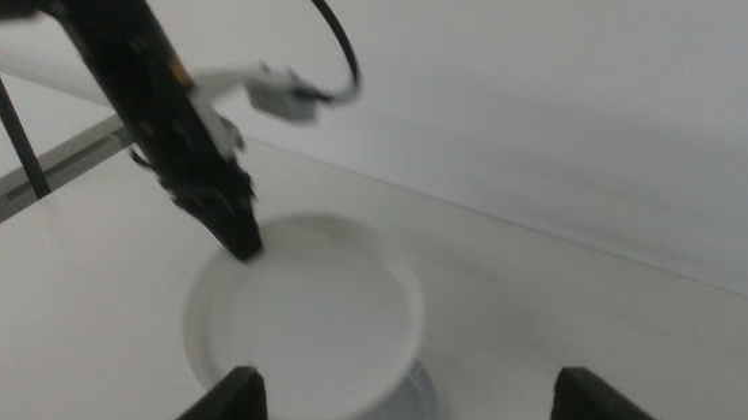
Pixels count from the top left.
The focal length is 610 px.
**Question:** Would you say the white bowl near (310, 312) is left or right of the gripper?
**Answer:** Left.

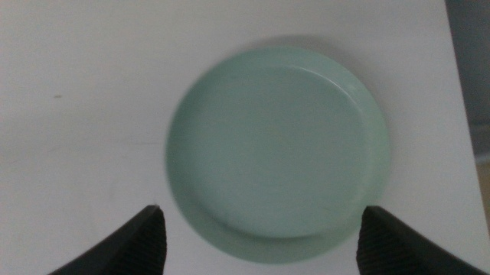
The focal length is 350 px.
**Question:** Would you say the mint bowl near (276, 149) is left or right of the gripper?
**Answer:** Right.

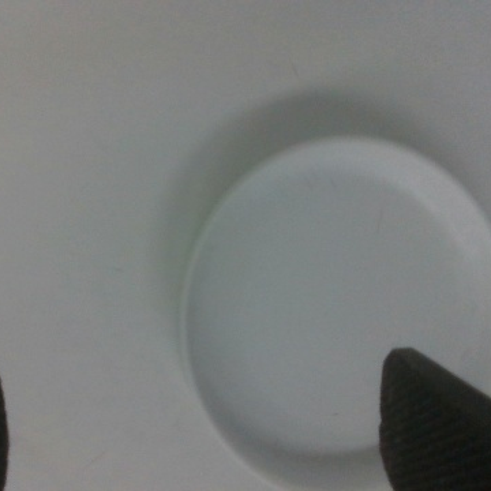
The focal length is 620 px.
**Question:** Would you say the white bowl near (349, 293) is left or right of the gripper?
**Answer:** Right.

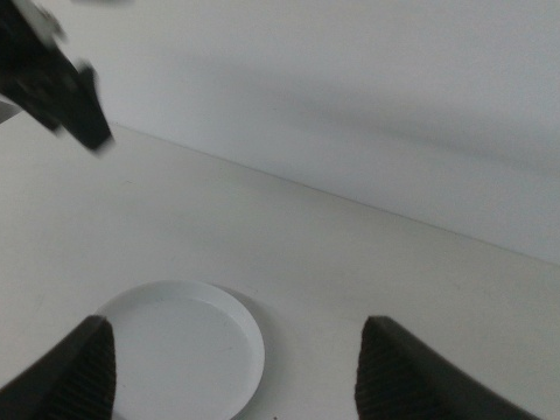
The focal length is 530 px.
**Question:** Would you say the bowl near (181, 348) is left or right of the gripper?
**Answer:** Left.

